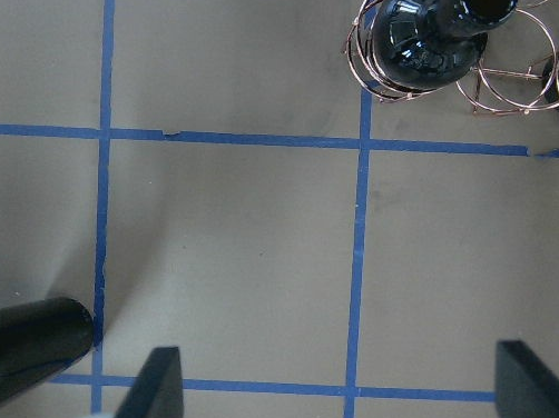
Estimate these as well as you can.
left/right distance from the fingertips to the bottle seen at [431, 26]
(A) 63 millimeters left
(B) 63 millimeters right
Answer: B
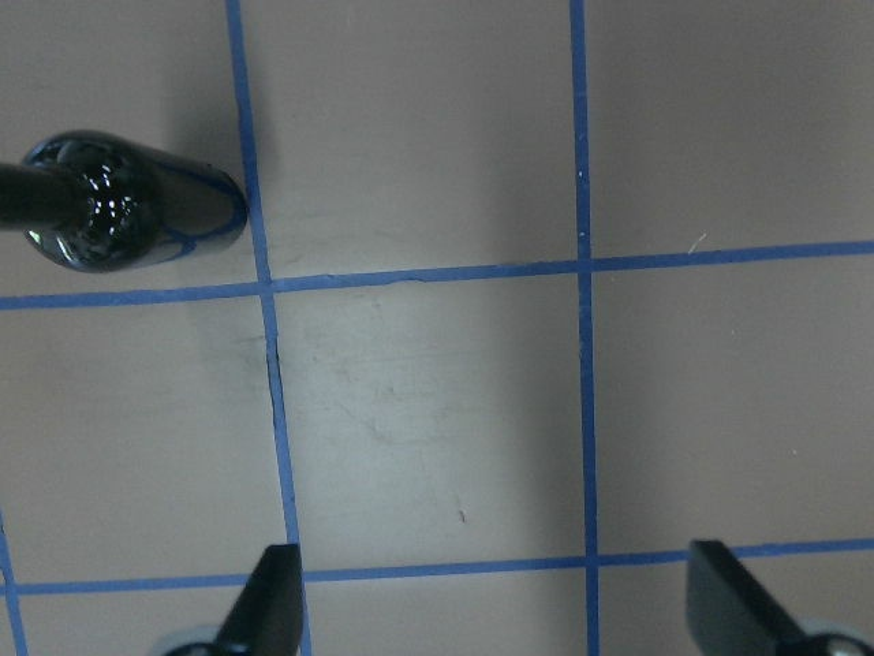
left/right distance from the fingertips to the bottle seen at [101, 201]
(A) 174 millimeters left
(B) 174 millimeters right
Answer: A
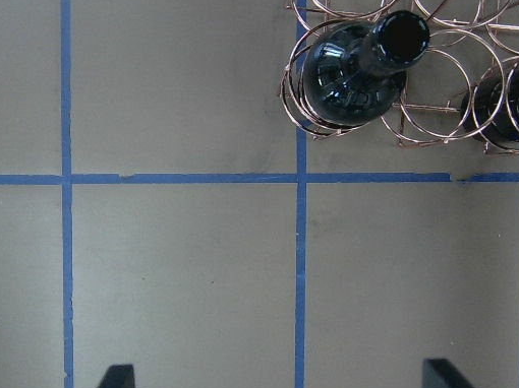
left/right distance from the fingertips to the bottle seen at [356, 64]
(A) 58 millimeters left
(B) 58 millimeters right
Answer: B
